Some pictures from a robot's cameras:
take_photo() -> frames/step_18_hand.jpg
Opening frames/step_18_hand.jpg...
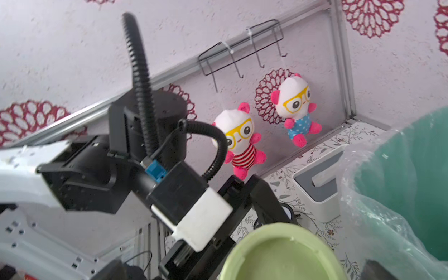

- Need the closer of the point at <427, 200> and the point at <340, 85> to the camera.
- The point at <427, 200>
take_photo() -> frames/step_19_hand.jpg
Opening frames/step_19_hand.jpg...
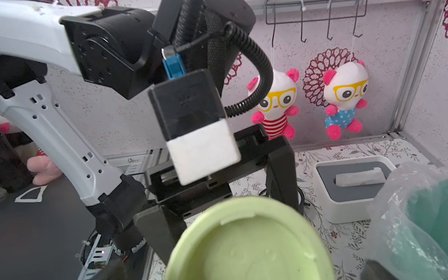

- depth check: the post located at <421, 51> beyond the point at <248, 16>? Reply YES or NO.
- YES
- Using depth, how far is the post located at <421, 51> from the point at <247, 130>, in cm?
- 72.3 cm
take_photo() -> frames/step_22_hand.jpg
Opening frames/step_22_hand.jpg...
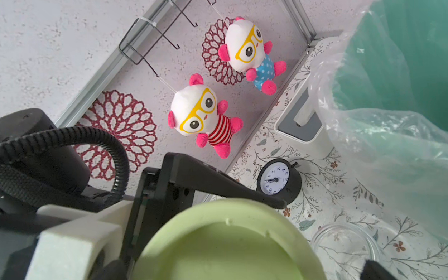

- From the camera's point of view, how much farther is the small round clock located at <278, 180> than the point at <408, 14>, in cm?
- 26.2 cm
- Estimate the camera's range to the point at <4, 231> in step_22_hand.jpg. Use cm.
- 9.3 cm
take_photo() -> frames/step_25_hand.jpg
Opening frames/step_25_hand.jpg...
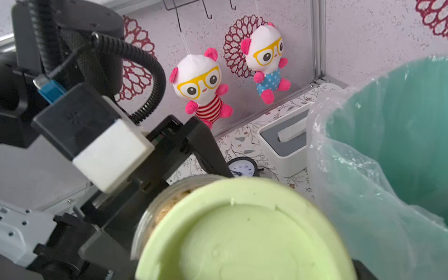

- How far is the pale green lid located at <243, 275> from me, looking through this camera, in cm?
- 7.9 cm
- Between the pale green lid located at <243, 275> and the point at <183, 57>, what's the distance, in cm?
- 64.5 cm
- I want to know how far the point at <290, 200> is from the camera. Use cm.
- 7.6 cm
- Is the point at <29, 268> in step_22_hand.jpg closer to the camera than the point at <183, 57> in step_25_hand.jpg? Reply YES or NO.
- YES
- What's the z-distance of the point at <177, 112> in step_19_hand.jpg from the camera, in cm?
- 10.9 cm
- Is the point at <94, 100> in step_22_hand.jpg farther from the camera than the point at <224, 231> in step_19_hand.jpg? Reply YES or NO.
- YES
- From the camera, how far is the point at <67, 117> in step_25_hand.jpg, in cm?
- 12.0 cm
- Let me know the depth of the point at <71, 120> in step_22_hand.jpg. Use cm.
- 54.2 cm
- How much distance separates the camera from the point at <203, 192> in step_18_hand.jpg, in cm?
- 14.7 cm
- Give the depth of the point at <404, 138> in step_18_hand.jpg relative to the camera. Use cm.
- 27.2 cm
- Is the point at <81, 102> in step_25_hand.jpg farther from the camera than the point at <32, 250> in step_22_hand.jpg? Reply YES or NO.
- YES
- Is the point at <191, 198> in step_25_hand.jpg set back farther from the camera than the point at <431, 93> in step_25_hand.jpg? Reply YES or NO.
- NO
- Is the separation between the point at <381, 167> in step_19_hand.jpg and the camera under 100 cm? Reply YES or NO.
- YES
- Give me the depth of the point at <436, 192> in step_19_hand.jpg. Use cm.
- 21.7 cm
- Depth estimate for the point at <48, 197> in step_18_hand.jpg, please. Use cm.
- 26.7 cm
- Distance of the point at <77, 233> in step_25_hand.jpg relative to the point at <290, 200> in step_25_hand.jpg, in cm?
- 43.7 cm
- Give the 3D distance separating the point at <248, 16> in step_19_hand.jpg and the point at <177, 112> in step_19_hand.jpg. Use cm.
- 11.7 cm
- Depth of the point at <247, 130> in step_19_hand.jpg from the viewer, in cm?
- 18.6 cm
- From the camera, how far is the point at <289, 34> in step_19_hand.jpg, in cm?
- 60.2 cm
